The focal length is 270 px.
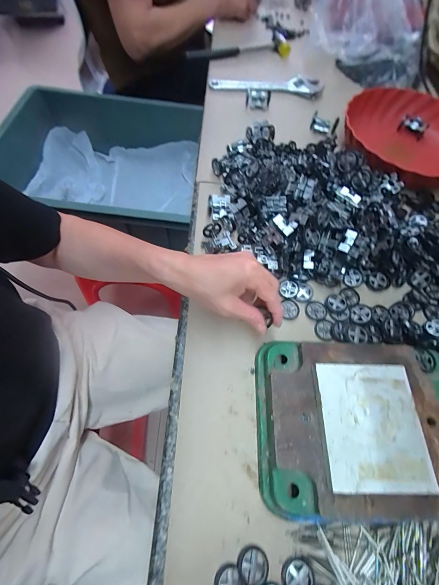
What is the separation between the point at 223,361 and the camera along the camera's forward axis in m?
0.320

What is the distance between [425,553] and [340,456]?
0.124 metres

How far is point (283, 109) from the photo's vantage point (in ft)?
1.896

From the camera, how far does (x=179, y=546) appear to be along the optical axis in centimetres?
24.3

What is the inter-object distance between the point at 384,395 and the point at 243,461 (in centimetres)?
15.4

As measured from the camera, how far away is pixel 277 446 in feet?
0.819

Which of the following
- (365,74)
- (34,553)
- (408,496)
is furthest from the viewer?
(365,74)

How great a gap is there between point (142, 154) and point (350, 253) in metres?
0.638

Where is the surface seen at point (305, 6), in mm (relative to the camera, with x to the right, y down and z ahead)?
(245, -814, 772)

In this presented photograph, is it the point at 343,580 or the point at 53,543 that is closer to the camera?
the point at 343,580

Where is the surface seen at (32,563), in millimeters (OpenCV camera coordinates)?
(-229, 331, 331)

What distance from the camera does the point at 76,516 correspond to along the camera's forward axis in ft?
1.216

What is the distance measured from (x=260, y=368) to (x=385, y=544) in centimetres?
19.0

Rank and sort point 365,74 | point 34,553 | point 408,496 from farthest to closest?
point 365,74, point 34,553, point 408,496

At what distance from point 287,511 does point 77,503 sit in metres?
0.311

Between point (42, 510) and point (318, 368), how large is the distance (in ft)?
1.287

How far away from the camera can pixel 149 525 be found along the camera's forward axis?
0.407 m

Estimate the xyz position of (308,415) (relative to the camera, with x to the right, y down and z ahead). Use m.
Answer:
(0.086, 0.120, 0.264)

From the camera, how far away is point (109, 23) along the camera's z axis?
62.1 centimetres

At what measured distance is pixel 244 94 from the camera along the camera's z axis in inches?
21.57

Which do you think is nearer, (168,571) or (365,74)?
(168,571)

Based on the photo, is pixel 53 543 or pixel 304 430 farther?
pixel 53 543

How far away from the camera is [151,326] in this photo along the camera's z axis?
1.516ft
